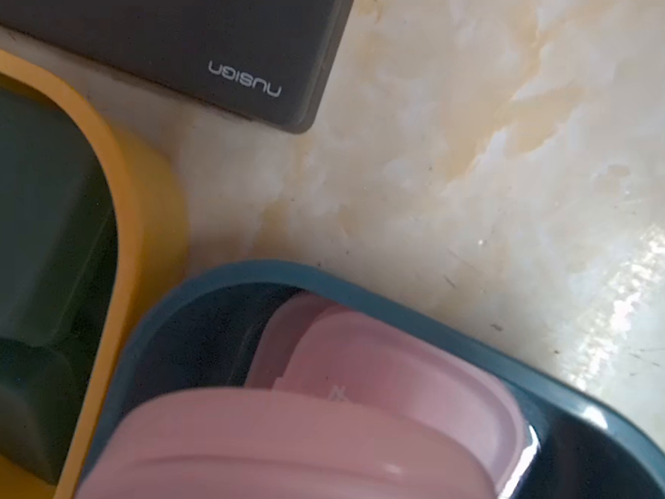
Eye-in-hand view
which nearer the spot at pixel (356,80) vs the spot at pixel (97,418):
The spot at pixel (97,418).
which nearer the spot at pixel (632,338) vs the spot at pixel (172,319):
The spot at pixel (172,319).
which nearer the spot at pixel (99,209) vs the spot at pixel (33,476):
The spot at pixel (99,209).
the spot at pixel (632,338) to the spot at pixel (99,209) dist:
18.2 cm.
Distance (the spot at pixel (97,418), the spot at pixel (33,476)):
8.5 cm.
